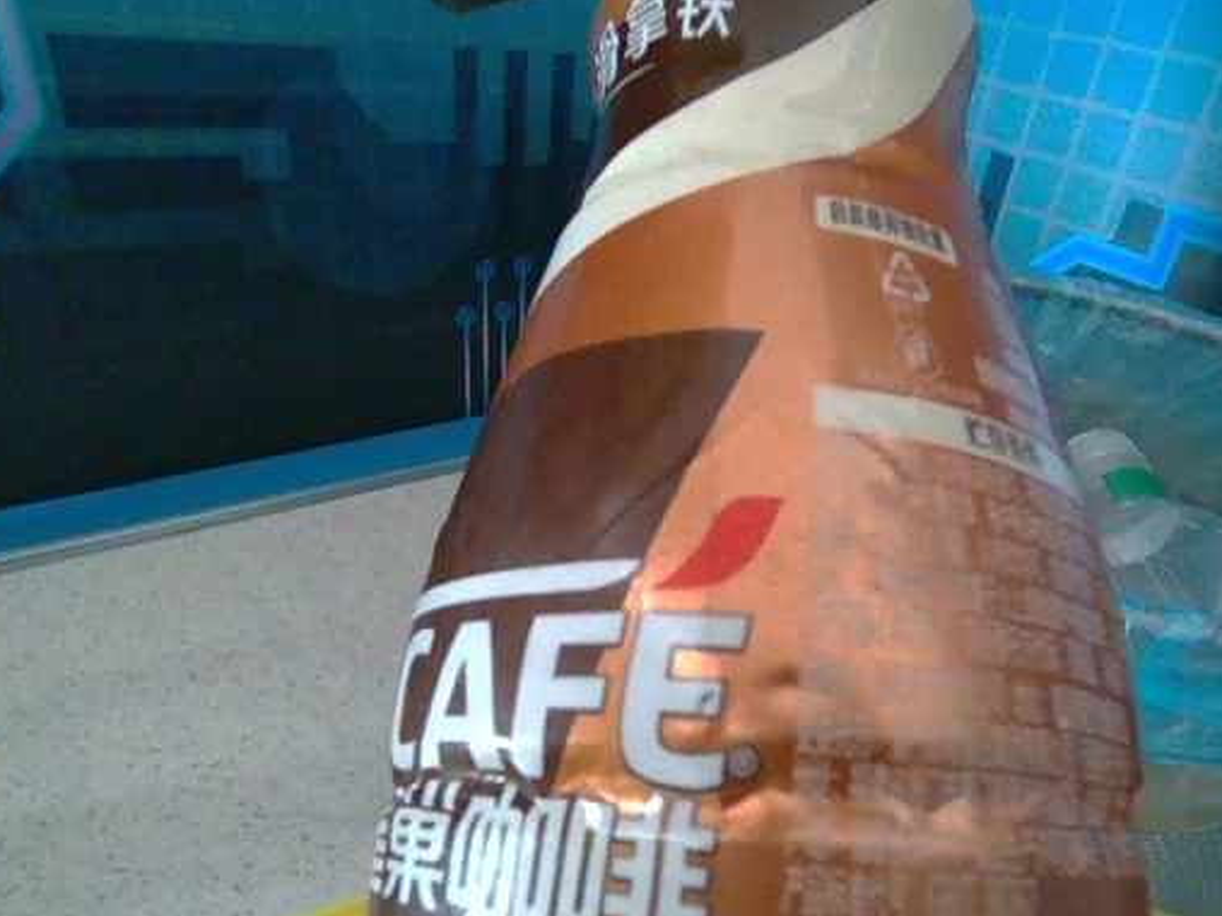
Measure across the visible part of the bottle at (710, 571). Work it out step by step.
Physical size ~ 4.7 cm
Endpoints: (427, 571), (1107, 571)
Apparent size = 1107 - 427 = 680 px
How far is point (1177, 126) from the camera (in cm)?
55.5
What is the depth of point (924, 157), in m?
0.072
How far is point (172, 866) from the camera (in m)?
0.437
